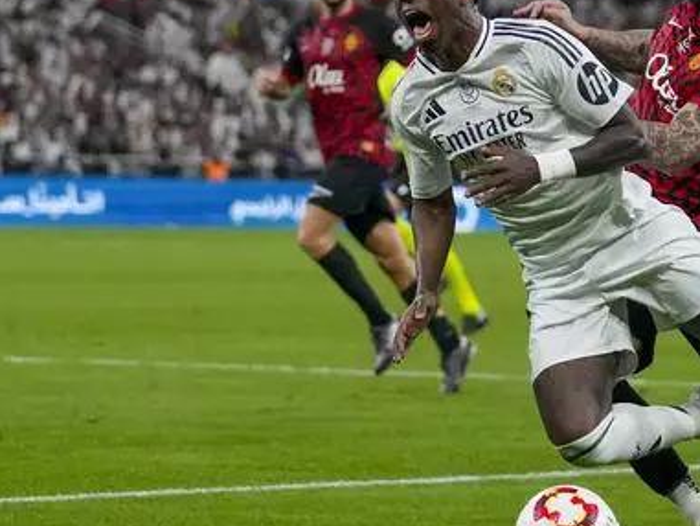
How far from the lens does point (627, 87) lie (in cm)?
1363

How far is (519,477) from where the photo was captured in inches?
720

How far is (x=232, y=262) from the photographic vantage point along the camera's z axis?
51.1m

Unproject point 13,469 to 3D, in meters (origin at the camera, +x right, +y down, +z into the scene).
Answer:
(-1.45, 0.89, 18.46)

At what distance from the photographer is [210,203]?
67172 millimetres

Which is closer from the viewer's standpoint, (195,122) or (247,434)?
(247,434)

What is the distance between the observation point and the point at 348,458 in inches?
772

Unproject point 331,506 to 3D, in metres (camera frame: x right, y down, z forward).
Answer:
(-0.07, 0.94, 16.55)

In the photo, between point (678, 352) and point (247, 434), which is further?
point (678, 352)

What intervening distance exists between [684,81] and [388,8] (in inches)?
2325

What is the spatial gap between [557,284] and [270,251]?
137 ft

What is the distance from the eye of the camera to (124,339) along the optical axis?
106 feet

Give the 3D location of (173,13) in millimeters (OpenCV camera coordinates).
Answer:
(-2952, -4168, 71646)

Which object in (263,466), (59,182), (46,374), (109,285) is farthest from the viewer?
(59,182)

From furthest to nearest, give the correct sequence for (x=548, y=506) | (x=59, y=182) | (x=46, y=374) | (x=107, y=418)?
(x=59, y=182) > (x=46, y=374) > (x=107, y=418) > (x=548, y=506)

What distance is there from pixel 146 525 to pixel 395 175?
1640 cm

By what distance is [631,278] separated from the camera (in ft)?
45.9

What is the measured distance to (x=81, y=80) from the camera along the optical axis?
224 feet

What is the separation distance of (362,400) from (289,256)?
2918cm

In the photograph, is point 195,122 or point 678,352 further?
point 195,122

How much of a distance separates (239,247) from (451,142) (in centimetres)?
4305

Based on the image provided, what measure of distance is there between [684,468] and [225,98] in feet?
178

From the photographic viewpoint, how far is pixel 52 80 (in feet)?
223
